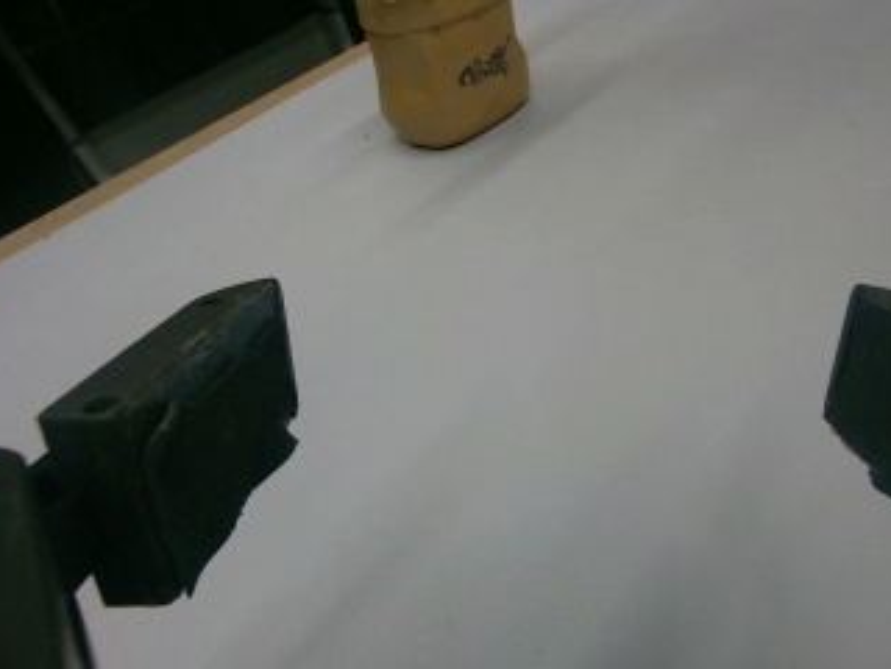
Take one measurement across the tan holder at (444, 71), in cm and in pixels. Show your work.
Actual size ≈ 8.0 cm
Opposite edges: (377, 80), (523, 45)
Size in pixels = sqrt((523 - 377)^2 + (80 - 45)^2) = 150 px
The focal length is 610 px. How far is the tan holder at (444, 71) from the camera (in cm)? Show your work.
Distance from the camera = focal length * actual size / size in pixels = 610 * 8.0 / 150 = 32.5 cm
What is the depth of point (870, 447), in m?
0.088
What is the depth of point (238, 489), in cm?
8.0
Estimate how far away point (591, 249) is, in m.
0.236
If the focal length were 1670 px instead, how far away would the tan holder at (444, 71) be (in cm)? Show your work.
Distance from the camera = focal length * actual size / size in pixels = 1670 * 8.0 / 150 = 89.1 cm
